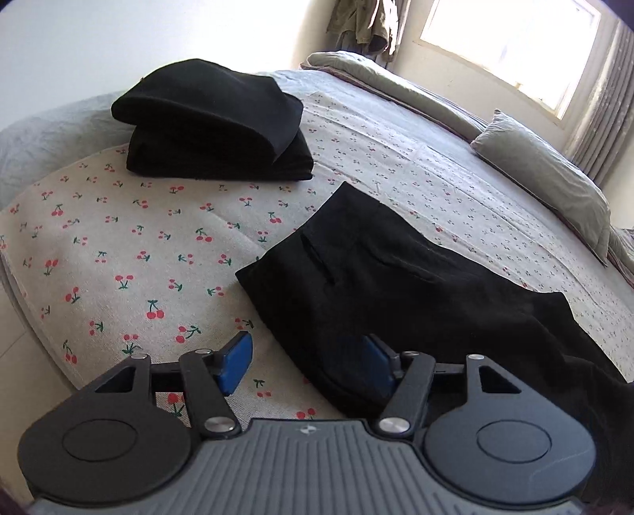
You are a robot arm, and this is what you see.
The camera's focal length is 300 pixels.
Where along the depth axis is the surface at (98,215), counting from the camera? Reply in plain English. It's 22.3 centimeters away.
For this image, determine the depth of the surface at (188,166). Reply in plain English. I'd estimate 29.0 centimeters.
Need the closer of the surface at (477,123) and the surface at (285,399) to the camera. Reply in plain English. The surface at (285,399), by the look of it.
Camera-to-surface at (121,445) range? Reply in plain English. It's about 4.6 centimeters away.
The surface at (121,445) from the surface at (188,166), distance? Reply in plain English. Around 30.2 centimeters, point to point.
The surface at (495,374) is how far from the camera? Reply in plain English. Estimated at 7.7 centimeters.
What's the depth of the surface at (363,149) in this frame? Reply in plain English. It's 48.7 centimeters away.
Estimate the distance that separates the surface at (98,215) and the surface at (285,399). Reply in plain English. Roughly 23.2 centimeters in a straight line.
